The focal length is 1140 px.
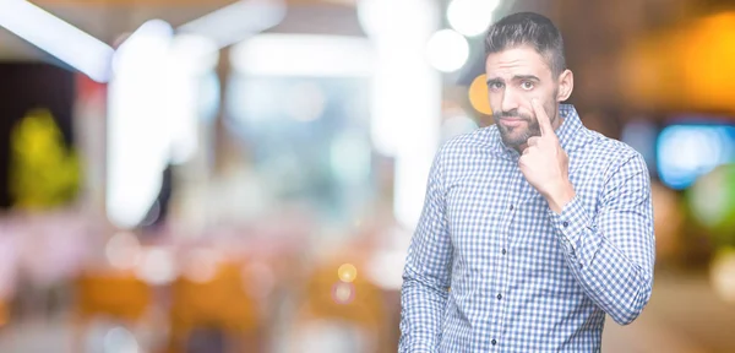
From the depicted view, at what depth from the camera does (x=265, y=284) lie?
7.41 m

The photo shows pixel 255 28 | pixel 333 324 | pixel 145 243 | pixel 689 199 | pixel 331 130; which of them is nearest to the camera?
pixel 333 324

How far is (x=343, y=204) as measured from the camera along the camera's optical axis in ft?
46.8

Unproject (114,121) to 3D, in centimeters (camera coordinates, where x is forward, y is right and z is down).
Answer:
(1076, -240, -52)

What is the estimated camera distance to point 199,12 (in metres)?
9.55

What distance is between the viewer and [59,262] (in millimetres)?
9047

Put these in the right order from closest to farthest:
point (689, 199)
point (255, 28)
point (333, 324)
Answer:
point (333, 324) < point (255, 28) < point (689, 199)

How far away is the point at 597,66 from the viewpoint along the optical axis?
13.3m

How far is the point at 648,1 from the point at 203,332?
7550mm

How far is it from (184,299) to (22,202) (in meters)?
8.21

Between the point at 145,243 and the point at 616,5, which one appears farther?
the point at 616,5

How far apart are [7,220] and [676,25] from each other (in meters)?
7.34

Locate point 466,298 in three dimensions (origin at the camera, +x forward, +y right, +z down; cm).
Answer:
(204, 18, 22)

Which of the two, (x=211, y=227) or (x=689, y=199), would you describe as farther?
(x=689, y=199)

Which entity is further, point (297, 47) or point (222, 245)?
point (297, 47)

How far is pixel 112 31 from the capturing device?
1011 centimetres

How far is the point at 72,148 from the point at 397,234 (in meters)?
9.62

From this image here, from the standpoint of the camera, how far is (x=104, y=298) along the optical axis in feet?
22.1

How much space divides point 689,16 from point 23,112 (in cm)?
1081

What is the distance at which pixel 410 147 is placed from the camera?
931 cm

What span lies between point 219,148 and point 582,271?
11.4 metres

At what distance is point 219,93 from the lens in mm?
12148

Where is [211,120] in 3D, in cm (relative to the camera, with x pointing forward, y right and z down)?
(1384, -190, -68)
